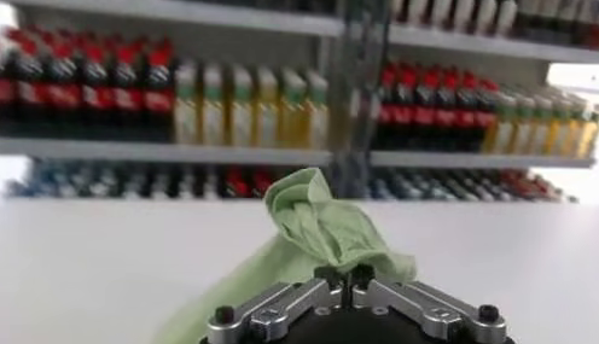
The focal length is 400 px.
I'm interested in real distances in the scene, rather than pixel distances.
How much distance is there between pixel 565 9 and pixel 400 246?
3.609ft

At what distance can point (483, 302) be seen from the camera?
1.541 feet

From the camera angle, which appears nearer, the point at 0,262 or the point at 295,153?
the point at 0,262

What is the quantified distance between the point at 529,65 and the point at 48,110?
5.493ft

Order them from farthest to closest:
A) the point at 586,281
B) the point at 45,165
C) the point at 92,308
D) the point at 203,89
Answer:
1. the point at 45,165
2. the point at 203,89
3. the point at 586,281
4. the point at 92,308

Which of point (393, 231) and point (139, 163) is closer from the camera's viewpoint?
point (393, 231)

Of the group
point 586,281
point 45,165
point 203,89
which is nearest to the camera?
point 586,281

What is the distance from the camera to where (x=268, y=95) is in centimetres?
108.7

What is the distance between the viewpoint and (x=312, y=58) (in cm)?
138.2

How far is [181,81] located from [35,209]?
545mm

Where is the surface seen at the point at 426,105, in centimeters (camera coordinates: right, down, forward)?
(38.3, -19.9, 118.0)

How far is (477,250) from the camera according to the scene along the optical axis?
0.583 meters

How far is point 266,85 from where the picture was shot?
3.539ft

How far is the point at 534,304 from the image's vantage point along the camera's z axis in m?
0.474

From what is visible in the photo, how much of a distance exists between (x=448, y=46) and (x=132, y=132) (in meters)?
0.904

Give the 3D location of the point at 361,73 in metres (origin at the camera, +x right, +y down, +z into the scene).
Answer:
(0.158, -0.250, 1.003)

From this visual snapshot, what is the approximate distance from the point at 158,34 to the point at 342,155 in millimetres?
685

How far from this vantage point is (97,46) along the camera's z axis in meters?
1.054

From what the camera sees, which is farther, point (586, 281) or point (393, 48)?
point (393, 48)

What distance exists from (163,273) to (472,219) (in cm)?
50.5

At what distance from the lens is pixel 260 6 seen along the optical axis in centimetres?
104.1

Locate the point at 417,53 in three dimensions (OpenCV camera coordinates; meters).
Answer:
(0.433, -0.433, 1.443)

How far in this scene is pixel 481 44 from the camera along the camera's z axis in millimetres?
1141
